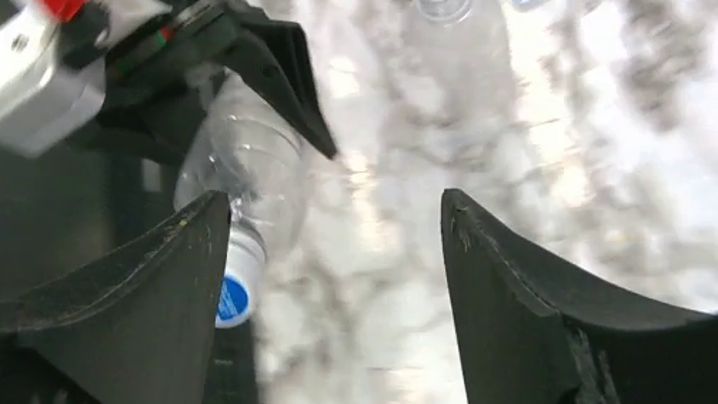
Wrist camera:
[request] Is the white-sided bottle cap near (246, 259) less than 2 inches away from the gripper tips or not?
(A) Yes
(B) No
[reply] (B) No
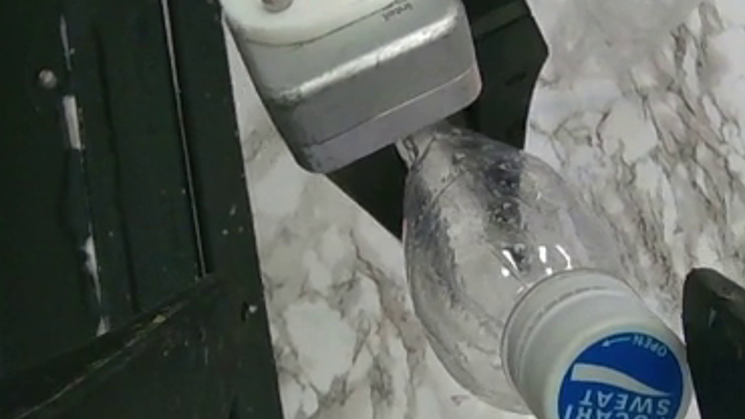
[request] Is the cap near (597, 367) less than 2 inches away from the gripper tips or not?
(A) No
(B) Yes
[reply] (B) Yes
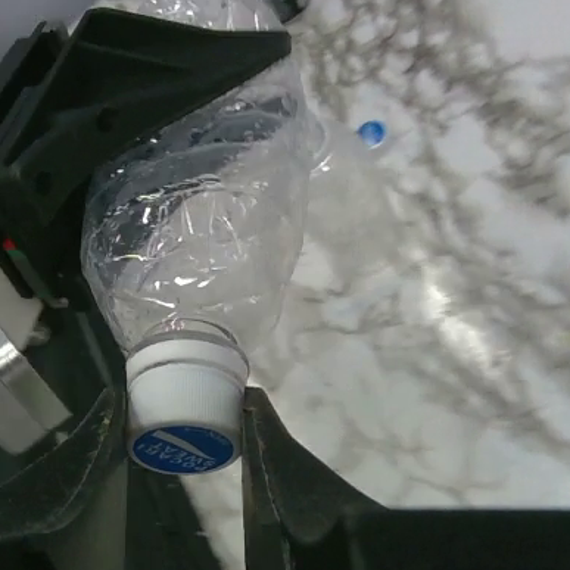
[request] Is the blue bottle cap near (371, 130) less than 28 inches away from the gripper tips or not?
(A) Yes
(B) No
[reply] (A) Yes
